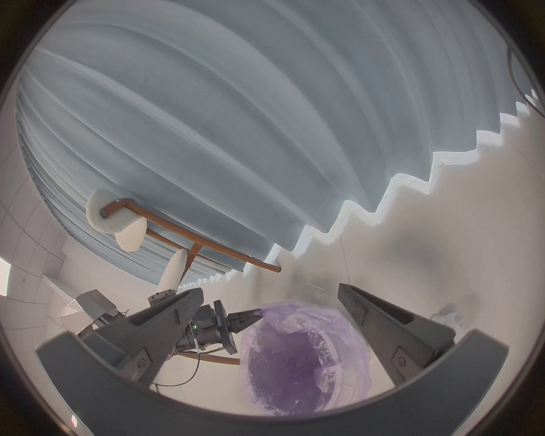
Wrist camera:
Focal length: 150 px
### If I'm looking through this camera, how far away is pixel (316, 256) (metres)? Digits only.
0.564

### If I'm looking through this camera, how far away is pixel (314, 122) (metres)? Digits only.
0.267

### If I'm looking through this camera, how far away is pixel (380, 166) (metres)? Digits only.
0.371

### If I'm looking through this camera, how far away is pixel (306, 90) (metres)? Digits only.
0.226

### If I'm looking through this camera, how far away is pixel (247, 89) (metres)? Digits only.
0.270

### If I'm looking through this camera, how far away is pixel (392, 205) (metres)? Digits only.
0.414

